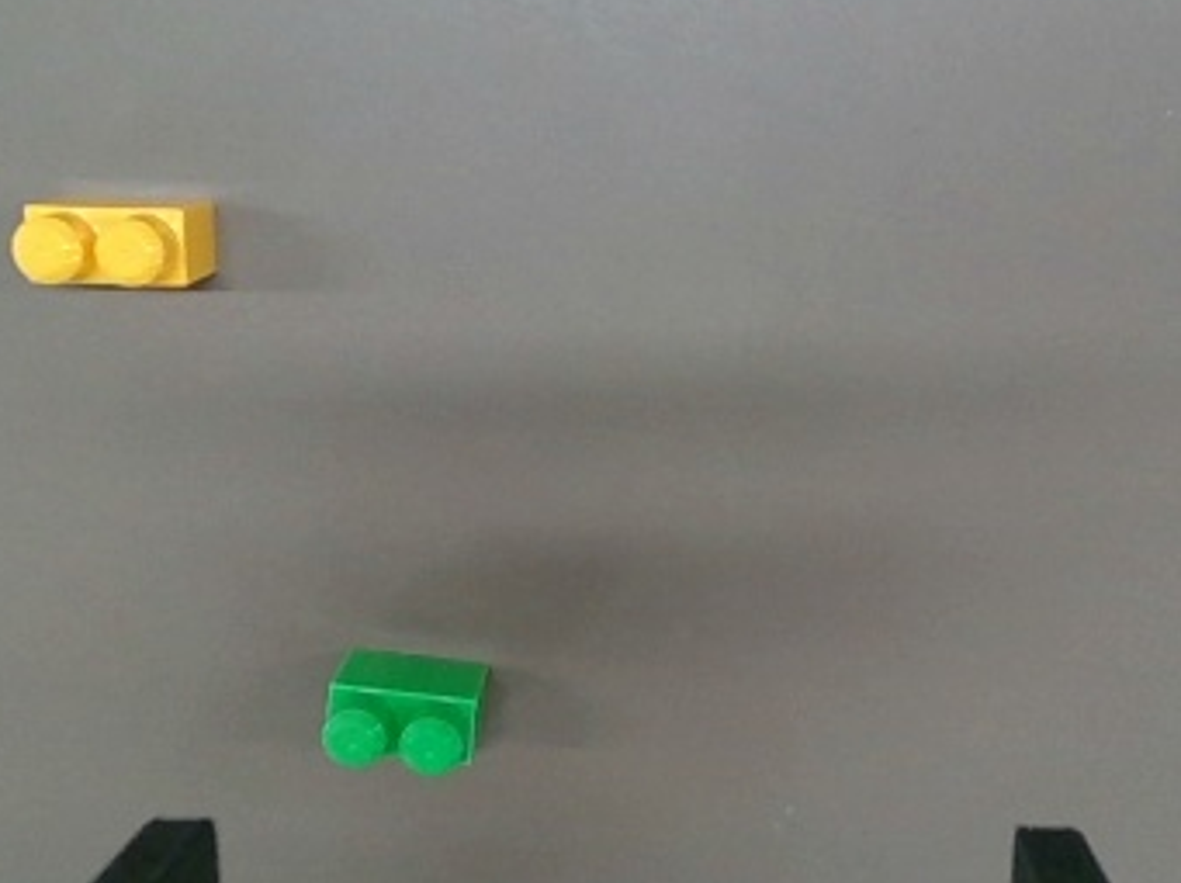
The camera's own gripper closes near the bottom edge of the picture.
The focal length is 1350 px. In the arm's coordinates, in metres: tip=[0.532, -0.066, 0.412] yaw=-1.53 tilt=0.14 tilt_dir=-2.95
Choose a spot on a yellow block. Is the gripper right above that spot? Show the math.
Yellow block: at (60, 244)
Going straight down, the gripper lands at: (662, 276)
Gap right in the image: about -0.230 m
Gap up in the image: about 0.026 m
Image right, in the arm's axes = (cos(yaw), sin(yaw)) = (cos(-1.53), sin(-1.53)) = (0.041, -0.999)
Image up, in the arm's axes = (-sin(yaw), cos(yaw)) = (0.999, 0.041)
Move = gap right * image right + gap up * image up = -0.230 * (0.041, -0.999) + 0.026 * (0.999, 0.041) = (0.017, 0.231) m
Target = tip + move = (0.532, -0.066) + (0.017, 0.231) = (0.549, 0.165) m
Distance to move = sqrt(0.017^2 + 0.231^2) = 0.232 m
Lined up (within 0.02 m)? 0.232 >= 0.02, so no
